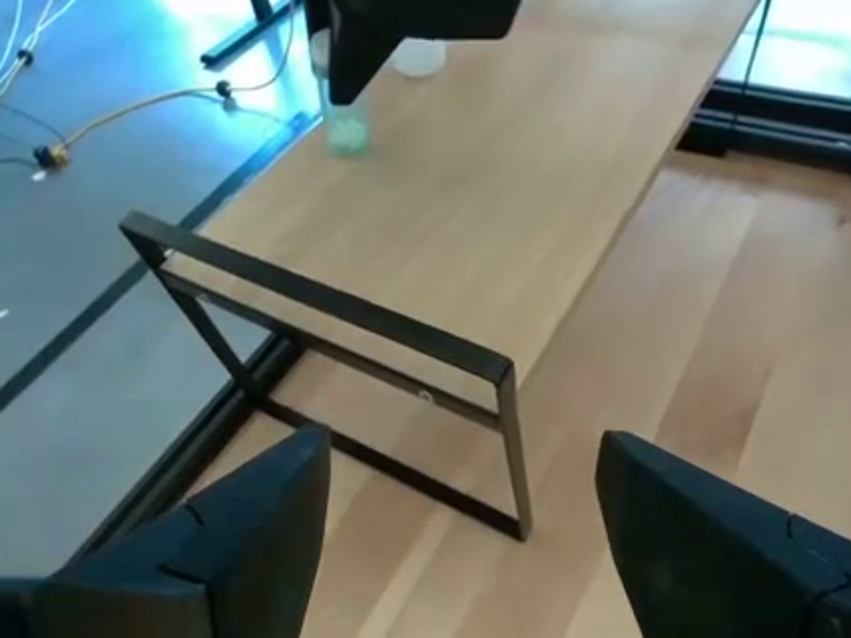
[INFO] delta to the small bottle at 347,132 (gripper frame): 46 mm to the left, then 46 mm up, then 294 mm forward
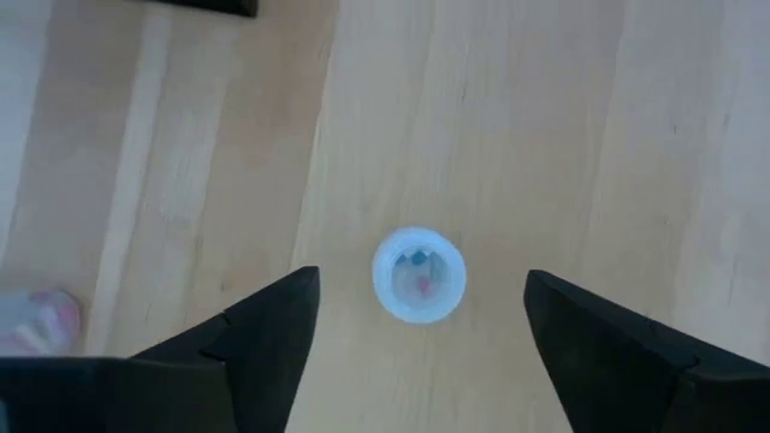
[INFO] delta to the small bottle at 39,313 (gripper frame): 169 mm to the left, then 44 mm down, then 53 mm forward
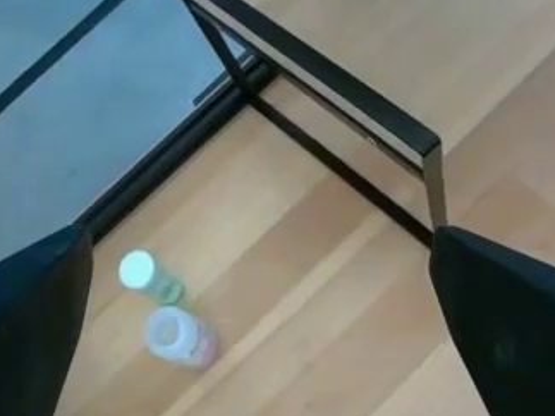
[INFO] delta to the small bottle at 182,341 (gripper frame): 28 mm to the left, then 172 mm down, then 197 mm forward
